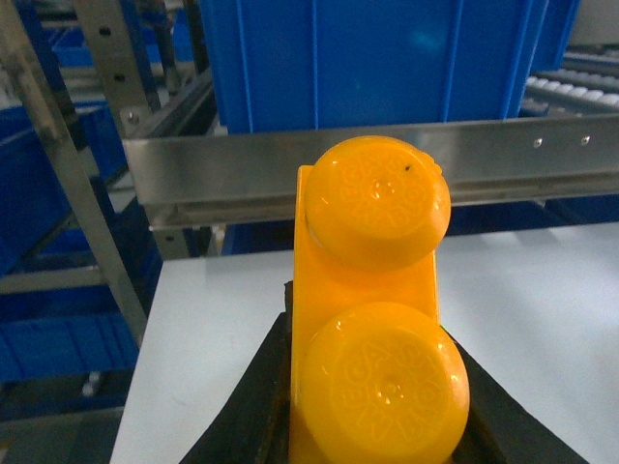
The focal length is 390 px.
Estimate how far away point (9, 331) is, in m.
0.817
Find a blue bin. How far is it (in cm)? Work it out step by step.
Position in the image: (297, 65)
Endpoints: (212, 66), (529, 66)
Apparent size = 529 − 212 = 317 px
True size ≈ 31.1 cm
Distance = focal length × true size / apparent size = 390 × 31.1 / 317 = 38.3 cm
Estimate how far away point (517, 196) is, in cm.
47.2
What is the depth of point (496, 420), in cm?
6.5
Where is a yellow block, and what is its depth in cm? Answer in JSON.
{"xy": [379, 393], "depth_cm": 6.1}
